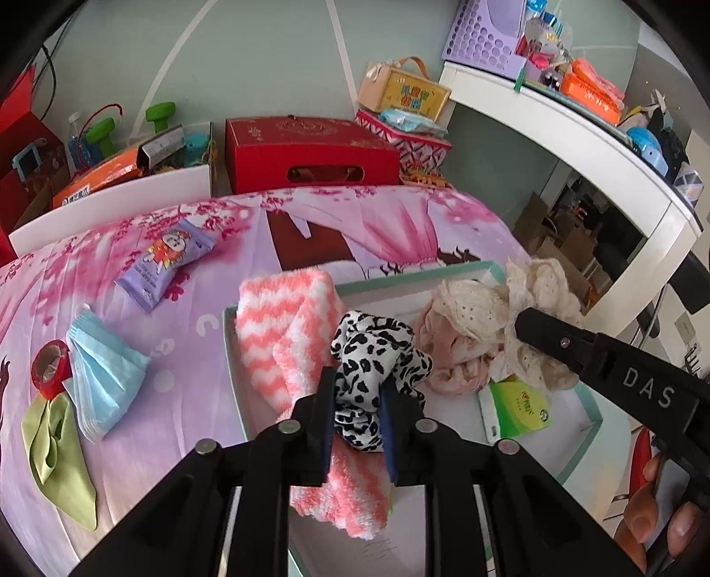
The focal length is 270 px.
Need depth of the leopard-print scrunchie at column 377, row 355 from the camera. 0.111 m
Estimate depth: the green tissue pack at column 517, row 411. 0.177 m
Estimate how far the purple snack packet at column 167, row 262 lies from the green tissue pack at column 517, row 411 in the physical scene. 0.328 m
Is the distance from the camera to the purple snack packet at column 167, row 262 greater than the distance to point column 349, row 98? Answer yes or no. no
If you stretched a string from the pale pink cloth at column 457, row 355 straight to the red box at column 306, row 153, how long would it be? 0.414 m
